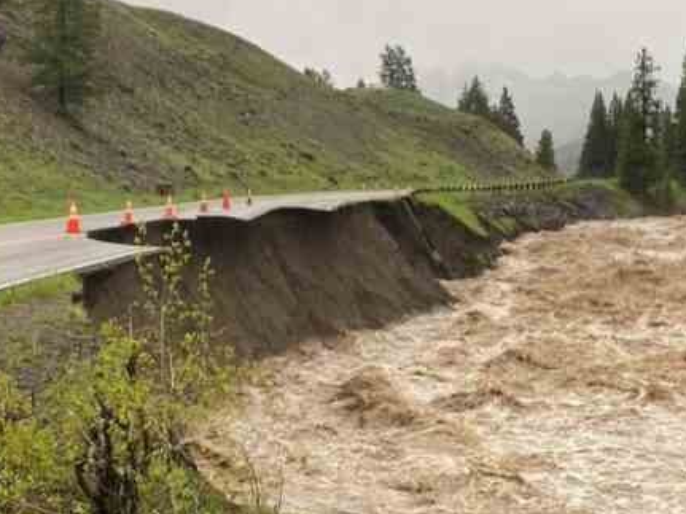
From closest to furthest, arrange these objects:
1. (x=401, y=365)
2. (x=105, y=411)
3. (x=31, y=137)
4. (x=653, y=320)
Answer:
(x=105, y=411) < (x=401, y=365) < (x=653, y=320) < (x=31, y=137)

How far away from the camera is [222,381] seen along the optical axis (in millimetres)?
5284

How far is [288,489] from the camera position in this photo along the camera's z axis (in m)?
9.61

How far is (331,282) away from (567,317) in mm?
6871

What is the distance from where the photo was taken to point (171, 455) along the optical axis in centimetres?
588

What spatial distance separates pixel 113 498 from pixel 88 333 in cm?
490

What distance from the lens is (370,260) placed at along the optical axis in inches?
934

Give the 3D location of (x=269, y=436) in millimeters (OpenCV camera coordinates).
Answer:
(-1151, 2795, 11985)

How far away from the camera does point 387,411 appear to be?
13.4 meters

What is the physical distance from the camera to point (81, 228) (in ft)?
62.0

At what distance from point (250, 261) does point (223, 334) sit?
11.1 feet

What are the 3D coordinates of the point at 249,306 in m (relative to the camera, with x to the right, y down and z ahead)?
(-2.12, 1.11, 17.23)

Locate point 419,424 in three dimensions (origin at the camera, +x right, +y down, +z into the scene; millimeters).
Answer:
(1256, 2789, 13007)

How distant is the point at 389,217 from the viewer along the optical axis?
95.2 feet

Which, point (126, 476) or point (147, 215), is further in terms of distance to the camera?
point (147, 215)

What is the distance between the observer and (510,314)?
22.9m

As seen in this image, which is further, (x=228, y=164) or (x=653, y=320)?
(x=228, y=164)

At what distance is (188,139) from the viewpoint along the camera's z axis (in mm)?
51908

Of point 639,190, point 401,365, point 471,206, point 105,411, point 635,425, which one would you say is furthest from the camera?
point 639,190

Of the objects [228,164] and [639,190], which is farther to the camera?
[639,190]

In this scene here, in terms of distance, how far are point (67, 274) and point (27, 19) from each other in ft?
157

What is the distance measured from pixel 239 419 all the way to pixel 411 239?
1742 cm

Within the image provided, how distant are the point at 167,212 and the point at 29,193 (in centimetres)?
1003
